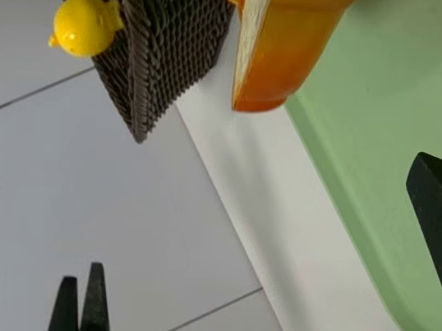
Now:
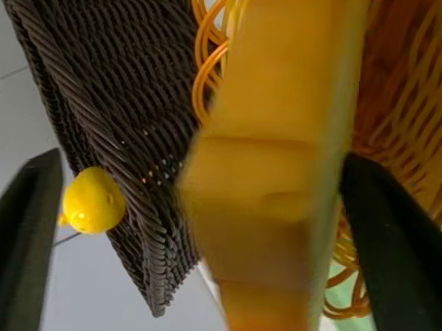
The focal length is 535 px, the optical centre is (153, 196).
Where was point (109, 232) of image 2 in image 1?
[97, 62]
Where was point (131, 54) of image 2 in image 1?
out of view
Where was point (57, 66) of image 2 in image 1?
out of view
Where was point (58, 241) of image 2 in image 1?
[47, 84]
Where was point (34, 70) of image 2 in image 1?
out of view
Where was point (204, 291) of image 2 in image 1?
[186, 140]
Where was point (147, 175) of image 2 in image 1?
out of view
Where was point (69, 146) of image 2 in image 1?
out of view
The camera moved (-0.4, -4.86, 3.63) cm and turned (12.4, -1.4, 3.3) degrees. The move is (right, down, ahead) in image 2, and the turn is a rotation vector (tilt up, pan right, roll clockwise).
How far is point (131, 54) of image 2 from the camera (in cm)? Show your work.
Match in image 1: out of view, so can't triangulate
Estimated depth ≈ 30.2 cm
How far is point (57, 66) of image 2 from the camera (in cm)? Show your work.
Match in image 1: out of view, so can't triangulate
Estimated depth ≈ 28.3 cm
